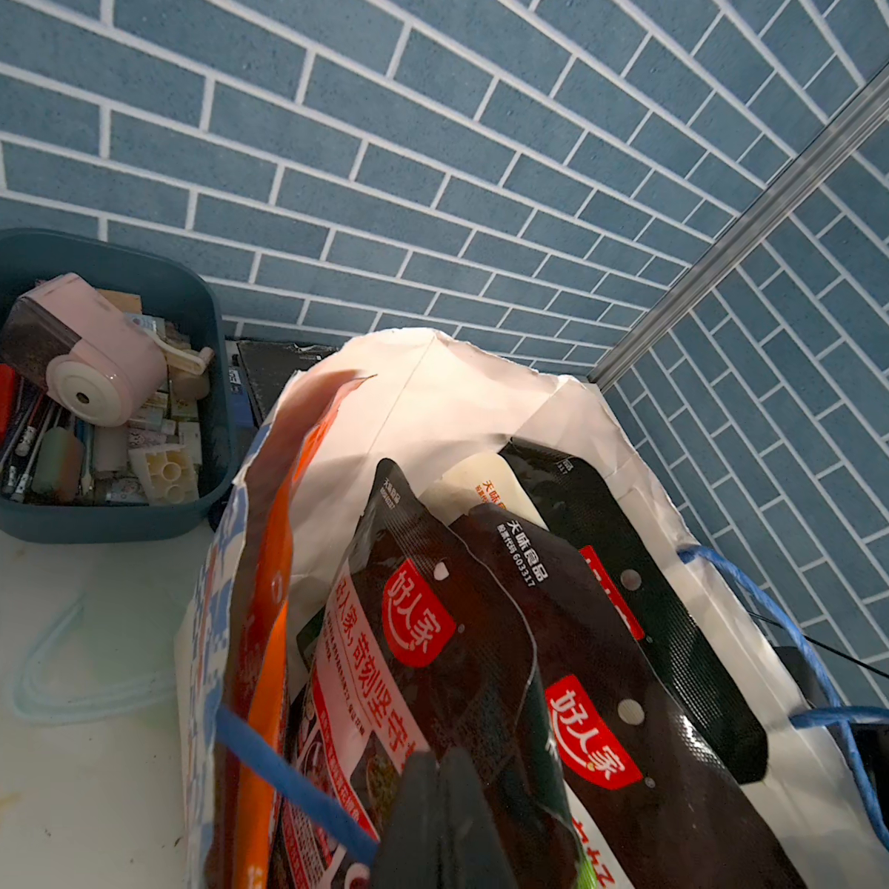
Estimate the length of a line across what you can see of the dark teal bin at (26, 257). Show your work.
Real size: about 23.7 cm
Edge pixels: (77, 542), (118, 247)
Size in pixels = sqrt((118 - 77)^2 + (542 - 247)^2) = 298 px
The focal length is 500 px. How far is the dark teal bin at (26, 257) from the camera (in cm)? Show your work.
Distance from the camera = focal length * real size / size in pixels = 500 * 23.7 / 298 = 39.8 cm
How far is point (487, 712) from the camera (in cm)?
17.0
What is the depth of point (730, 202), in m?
0.659
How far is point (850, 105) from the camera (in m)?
0.595
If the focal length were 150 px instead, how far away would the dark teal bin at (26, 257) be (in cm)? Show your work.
Distance from the camera = focal length * real size / size in pixels = 150 * 23.7 / 298 = 11.9 cm
